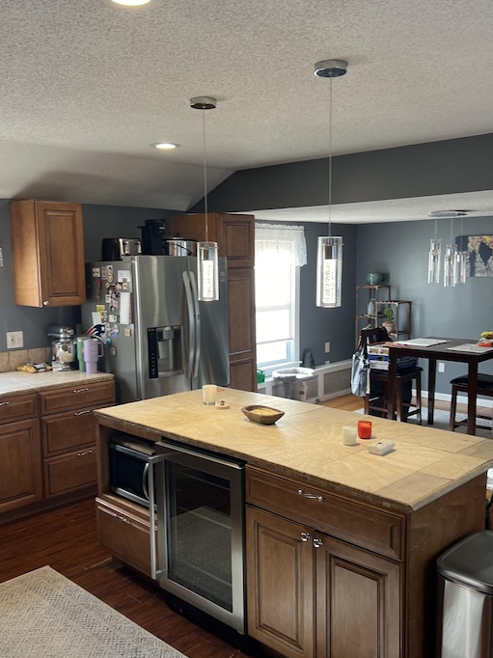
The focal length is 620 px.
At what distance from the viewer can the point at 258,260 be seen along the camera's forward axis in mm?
6701

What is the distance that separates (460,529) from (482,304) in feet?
17.0

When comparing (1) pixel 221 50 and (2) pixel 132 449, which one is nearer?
(1) pixel 221 50

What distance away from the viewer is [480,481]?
2373 mm

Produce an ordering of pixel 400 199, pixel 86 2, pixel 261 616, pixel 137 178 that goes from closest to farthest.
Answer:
pixel 86 2, pixel 261 616, pixel 400 199, pixel 137 178

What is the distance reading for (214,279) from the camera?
2.92m

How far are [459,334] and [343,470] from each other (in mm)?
5377

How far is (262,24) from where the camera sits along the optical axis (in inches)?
73.8

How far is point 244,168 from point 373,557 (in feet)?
11.5

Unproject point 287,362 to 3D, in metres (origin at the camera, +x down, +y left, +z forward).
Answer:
(0.40, -0.49, 7.29)

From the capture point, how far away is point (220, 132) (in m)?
3.49

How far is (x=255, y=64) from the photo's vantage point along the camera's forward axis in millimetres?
2265

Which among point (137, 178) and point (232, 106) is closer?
point (232, 106)

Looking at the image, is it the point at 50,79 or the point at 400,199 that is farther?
the point at 400,199

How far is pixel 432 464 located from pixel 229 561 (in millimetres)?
971

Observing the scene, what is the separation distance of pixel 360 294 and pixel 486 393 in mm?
2796

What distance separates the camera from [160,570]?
9.72ft

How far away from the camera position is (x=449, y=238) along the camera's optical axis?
283 inches

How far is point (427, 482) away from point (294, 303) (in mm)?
5200

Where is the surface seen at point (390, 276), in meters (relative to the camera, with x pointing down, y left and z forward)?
(-0.66, -1.80, 7.74)

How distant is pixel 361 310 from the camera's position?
8.11 meters

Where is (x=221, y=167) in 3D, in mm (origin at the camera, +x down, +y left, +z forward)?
(-1247, 193, 4833)

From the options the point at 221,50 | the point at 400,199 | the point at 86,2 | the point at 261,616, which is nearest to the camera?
the point at 86,2
